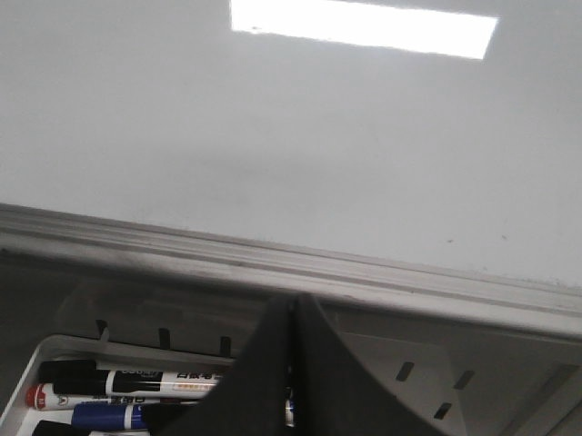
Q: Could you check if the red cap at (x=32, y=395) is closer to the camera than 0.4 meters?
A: yes
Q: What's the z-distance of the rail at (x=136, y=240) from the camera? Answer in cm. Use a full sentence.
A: The range from the camera to the rail at (x=136, y=240) is 19.1 centimeters.
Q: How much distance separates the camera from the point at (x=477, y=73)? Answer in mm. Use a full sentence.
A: The depth of the point at (x=477, y=73) is 246 millimeters.
